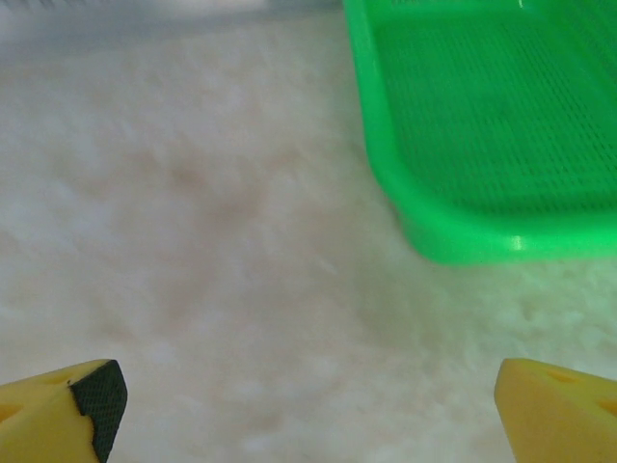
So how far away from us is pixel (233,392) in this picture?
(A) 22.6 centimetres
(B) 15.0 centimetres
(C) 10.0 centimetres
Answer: (A) 22.6 centimetres
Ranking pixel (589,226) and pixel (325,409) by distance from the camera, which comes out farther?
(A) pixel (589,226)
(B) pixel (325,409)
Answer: (B) pixel (325,409)
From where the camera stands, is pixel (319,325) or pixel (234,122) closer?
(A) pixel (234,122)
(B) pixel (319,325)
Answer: (B) pixel (319,325)
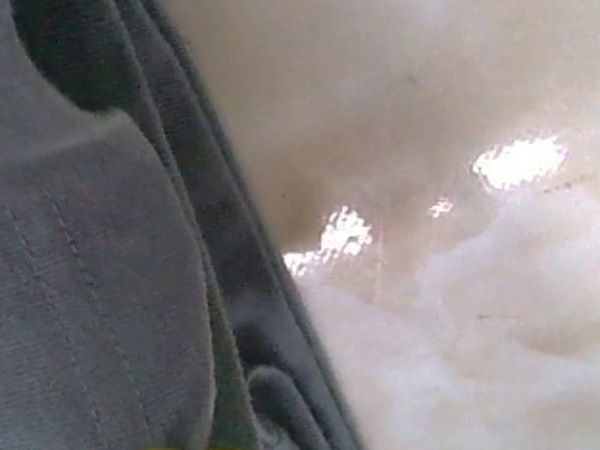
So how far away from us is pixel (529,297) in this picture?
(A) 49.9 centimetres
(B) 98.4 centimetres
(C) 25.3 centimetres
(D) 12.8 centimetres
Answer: (D) 12.8 centimetres
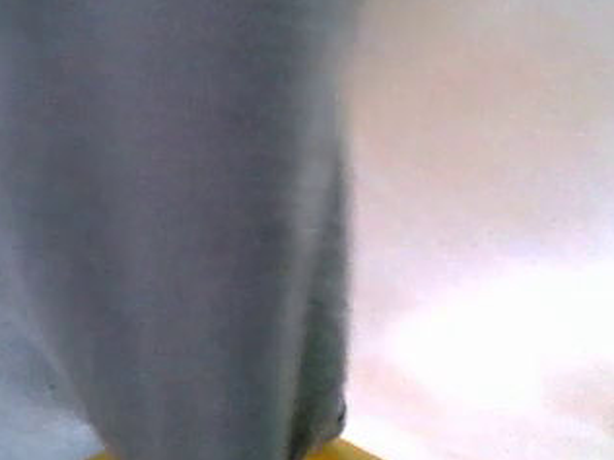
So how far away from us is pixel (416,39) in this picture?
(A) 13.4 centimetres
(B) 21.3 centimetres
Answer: (A) 13.4 centimetres
